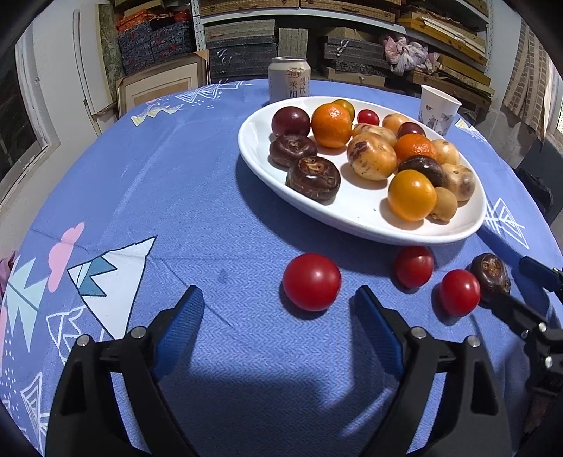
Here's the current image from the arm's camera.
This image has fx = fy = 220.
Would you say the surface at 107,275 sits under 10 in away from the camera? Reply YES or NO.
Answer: YES
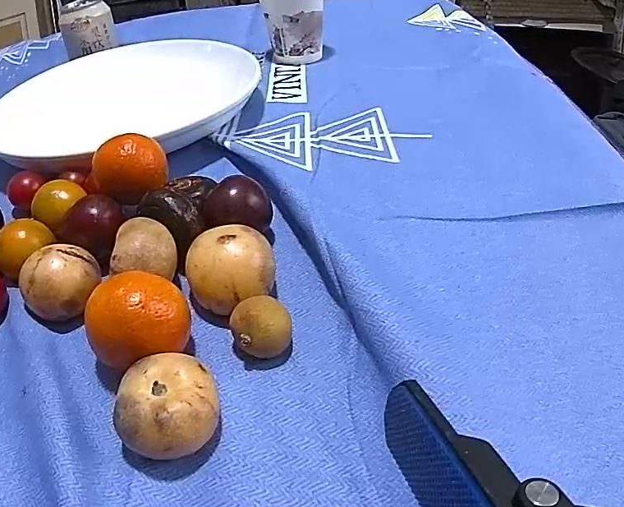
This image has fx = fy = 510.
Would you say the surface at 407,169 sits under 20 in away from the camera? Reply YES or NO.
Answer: YES
